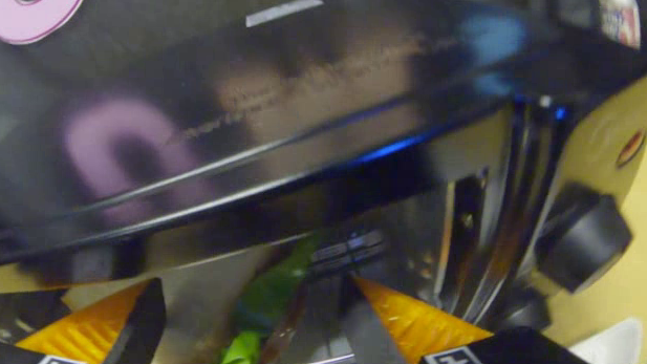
Quick one: the point at (4, 45) or the point at (439, 360), which is farther out from the camera?

point at (4, 45)

nearer the camera? the point at (60, 26) or the point at (76, 341)

point at (76, 341)

distance camera the point at (143, 46)
(in cm) Just the number.

44.4

Depth estimate for the point at (102, 19), please. (in cm) Just the number.

39.3

Estimate depth: the point at (80, 330). (in cm) Just the number.

8.2

The point at (143, 46) from the point at (76, 341), distance in cm? Just the number.

51.9

Distance, the point at (102, 19) to the point at (80, 330) in cm? Just the number.

53.4

how far is the point at (439, 360) from the point at (4, 45) in real life
(in cm) Just the number.

72.4

